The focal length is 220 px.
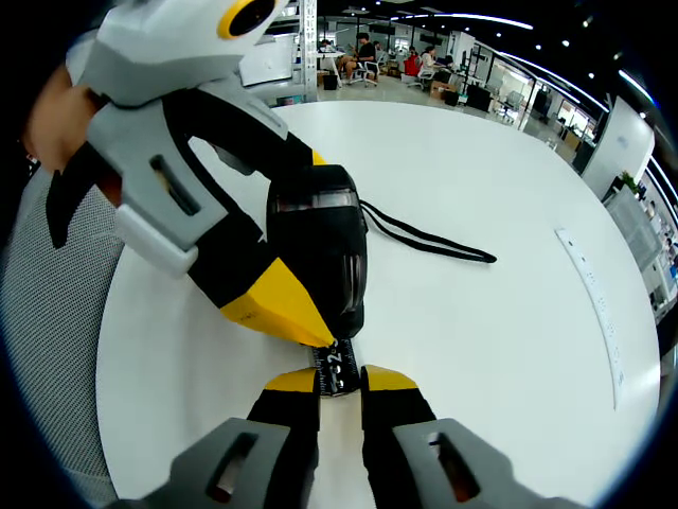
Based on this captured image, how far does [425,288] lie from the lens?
0.521 feet

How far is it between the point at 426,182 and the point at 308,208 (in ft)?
0.630

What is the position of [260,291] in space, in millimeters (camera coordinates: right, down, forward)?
(-27, 10, 70)

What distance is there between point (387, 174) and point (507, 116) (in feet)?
16.332

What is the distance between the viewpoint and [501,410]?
0.102 meters

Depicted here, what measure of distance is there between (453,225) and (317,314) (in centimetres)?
16.9

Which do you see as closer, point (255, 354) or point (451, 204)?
point (255, 354)

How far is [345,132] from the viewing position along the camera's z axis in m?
0.309

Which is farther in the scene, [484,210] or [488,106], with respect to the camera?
[488,106]

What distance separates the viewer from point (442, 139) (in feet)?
1.044

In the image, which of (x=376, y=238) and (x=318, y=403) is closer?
(x=318, y=403)

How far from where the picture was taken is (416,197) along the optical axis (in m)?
0.217

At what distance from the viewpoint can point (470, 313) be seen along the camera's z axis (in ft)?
0.481

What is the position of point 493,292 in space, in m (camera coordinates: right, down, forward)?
(0.127, 0.025, 0.156)

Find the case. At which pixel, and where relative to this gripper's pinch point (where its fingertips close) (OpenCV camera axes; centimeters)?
(318,248), offset (-1.4, -6.7, -3.2)

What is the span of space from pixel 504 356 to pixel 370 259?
134mm

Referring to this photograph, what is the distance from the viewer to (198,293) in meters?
0.152

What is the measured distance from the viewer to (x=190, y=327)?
0.135 metres
